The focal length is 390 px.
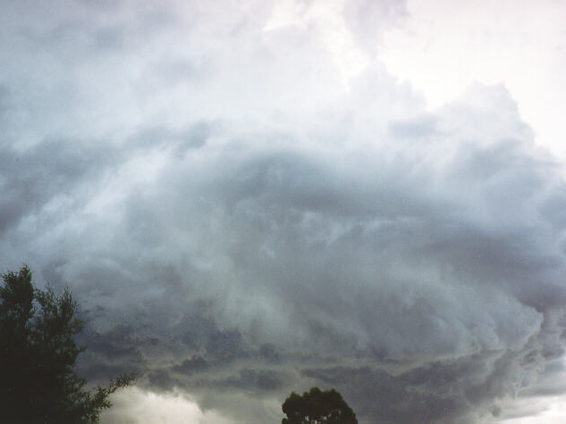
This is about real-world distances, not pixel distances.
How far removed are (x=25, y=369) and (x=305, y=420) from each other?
116 ft

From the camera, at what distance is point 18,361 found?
933 inches

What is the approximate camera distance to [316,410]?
161 feet

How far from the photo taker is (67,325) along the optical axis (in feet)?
86.9

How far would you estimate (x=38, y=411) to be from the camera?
79.0 ft

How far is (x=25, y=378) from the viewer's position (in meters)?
23.8

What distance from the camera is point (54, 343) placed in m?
25.6

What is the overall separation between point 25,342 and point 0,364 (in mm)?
1705

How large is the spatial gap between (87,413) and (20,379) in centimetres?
502

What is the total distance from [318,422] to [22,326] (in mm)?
36945

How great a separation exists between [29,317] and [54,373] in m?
4.19

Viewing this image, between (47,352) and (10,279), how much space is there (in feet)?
18.6

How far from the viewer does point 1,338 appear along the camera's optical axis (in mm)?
23411

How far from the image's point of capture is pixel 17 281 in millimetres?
26028

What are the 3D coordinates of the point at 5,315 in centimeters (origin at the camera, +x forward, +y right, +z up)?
(2526, -1806, -673)

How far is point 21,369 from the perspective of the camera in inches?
935

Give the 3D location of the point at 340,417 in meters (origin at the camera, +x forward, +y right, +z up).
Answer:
(48.67, 7.00, -25.18)

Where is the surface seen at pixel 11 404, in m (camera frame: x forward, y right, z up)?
(23.57, -16.52, -11.71)
